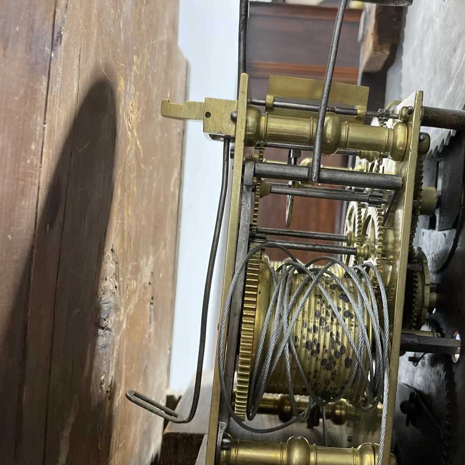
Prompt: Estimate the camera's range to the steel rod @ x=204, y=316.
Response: 0.302 metres.

